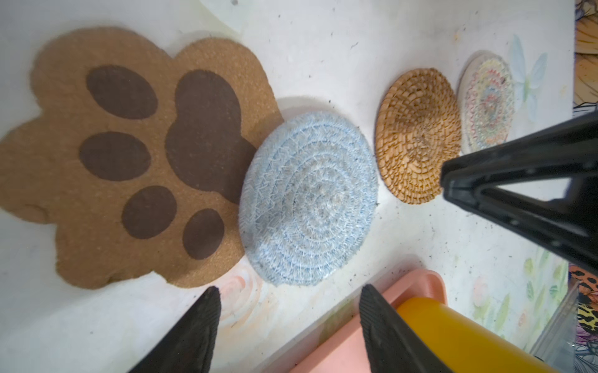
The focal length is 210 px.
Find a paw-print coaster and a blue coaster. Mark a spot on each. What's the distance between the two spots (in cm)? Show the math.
Paw-print coaster: pixel (127, 165), depth ≈ 9.3 cm
Blue coaster: pixel (310, 187), depth ≈ 13.4 cm
Gap in the image plane ≈ 8.5 cm
Depth gap = 13.4 - 9.3 = 4.1 cm
Straight-line distance = √(gap in the image plane² + depth gap²) = √(8.5² + 4.1²) = 9.4 cm
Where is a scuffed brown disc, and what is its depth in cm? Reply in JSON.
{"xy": [418, 126], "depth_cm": 17.6}
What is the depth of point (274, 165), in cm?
11.6
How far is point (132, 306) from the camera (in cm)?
10.2
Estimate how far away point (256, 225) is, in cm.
11.3
